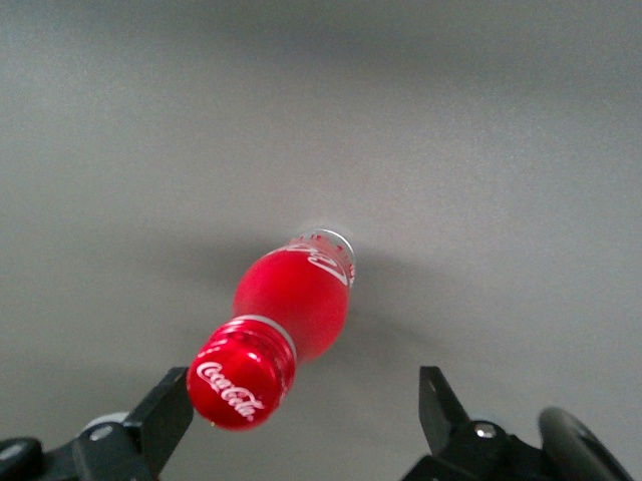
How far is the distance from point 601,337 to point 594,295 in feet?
0.10

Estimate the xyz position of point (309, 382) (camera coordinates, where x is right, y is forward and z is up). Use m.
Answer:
(-0.012, 0.289, -0.106)

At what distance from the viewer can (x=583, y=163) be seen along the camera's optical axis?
0.824 ft

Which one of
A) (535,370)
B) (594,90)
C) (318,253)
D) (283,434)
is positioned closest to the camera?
(318,253)

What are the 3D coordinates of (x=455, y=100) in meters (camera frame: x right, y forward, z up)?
(0.086, 0.255, 0.093)

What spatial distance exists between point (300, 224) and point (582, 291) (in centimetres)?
19.8

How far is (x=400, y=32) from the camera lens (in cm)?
25.3

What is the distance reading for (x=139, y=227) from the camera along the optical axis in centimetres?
28.8

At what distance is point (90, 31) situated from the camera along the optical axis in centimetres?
27.4

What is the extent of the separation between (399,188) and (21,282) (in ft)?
0.99

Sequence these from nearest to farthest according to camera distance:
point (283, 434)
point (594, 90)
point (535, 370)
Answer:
point (594, 90)
point (535, 370)
point (283, 434)

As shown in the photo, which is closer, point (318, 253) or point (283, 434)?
point (318, 253)

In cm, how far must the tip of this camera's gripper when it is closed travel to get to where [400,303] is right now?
13.5

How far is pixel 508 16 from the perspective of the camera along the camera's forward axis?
0.24 meters

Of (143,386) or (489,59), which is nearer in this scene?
(489,59)

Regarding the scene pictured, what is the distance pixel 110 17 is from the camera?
0.892 ft

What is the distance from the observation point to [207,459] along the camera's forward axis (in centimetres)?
30.5

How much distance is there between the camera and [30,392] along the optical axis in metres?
0.32

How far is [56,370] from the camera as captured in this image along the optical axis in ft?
1.02

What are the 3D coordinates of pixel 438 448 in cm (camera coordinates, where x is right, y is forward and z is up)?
(3.2, 10.8, -5.8)

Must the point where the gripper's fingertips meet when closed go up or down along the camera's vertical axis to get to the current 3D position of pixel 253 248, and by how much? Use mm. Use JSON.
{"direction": "up", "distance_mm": 48}

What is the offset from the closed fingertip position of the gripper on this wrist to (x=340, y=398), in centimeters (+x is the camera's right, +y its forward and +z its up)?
(2.1, 13.3, -6.4)

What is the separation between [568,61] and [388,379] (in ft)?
0.80

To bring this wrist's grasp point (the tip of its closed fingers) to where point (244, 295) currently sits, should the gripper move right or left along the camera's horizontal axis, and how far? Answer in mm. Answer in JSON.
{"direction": "left", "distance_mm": 21}

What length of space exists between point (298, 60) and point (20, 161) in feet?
0.74

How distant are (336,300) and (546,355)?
19.4cm

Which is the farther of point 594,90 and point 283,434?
point 283,434
